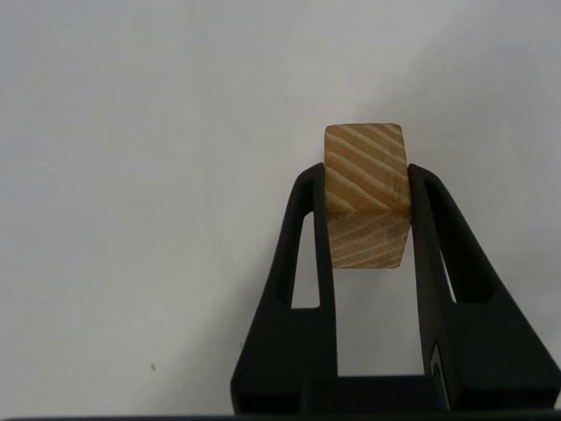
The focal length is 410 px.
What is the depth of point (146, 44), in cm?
15.2
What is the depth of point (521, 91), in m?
0.15
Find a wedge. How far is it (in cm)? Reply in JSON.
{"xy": [365, 194], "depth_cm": 11.9}
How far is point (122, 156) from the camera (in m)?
0.16
